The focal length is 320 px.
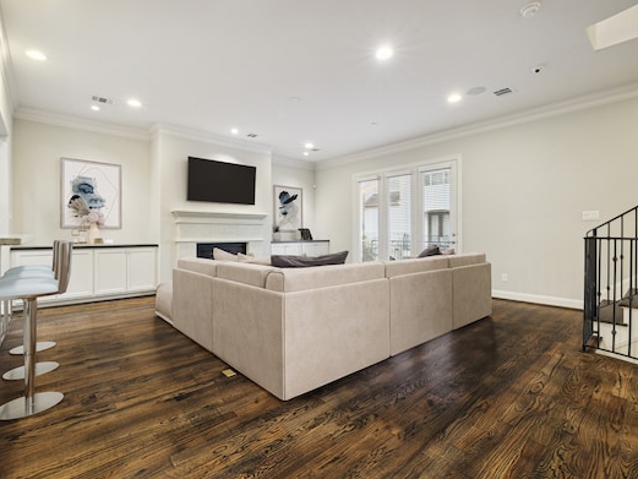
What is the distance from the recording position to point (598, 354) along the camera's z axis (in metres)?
2.76

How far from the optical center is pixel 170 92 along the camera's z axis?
4086 millimetres

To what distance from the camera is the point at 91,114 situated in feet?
15.7

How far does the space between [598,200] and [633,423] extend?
3372 mm

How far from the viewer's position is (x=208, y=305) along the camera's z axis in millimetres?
2733

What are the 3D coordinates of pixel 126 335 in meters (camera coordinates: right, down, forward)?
(-1.95, 0.97, 3.27)

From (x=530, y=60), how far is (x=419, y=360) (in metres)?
3.23

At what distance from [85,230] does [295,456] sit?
16.7 ft

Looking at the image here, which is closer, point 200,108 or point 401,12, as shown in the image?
point 401,12

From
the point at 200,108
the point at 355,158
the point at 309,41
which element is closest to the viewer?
the point at 309,41

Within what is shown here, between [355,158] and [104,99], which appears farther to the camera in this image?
[355,158]

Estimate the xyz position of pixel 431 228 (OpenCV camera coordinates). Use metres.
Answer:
(2.06, -0.20, 5.93)

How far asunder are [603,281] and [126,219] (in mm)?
7103

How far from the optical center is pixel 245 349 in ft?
7.53

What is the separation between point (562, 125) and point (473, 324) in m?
3.07

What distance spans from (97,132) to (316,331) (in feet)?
16.9

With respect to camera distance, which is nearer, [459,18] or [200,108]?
[459,18]

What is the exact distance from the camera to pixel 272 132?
18.8 feet

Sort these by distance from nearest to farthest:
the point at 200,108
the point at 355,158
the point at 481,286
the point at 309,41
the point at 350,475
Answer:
the point at 350,475 < the point at 309,41 < the point at 481,286 < the point at 200,108 < the point at 355,158

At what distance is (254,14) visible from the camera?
8.65ft

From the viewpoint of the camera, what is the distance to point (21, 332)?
3356 mm

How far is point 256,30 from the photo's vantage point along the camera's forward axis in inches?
112

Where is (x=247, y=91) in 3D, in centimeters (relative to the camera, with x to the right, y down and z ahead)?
(-90, -187, 406)
